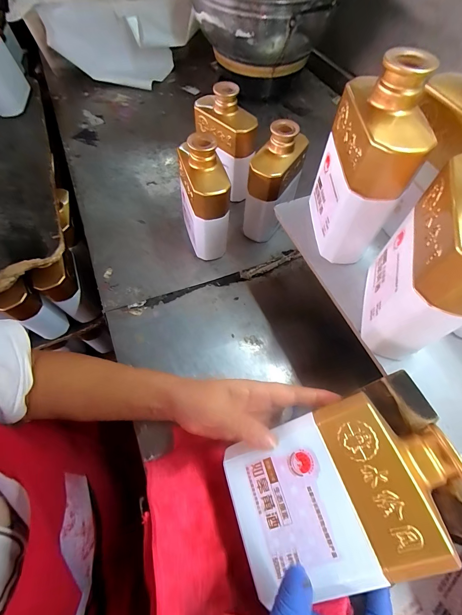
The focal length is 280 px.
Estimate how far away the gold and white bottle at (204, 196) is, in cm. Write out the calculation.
Opposite edges: (200, 133), (211, 260)
Actual size ≈ 19.0 cm
Size in pixels = √((211 − 200)² + (260 − 133)²) = 127 px
Depth = focal length × actual size ÷ size in pixels = 280 × 19.0 ÷ 127 = 41.9 cm
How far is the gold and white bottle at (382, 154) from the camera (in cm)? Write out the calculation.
Opposite edges: (411, 48), (343, 264)
Actual size ≈ 21.9 cm
Size in pixels = √((411 − 343)² + (264 − 48)²) = 226 px
Depth = focal length × actual size ÷ size in pixels = 280 × 21.9 ÷ 226 = 27.1 cm
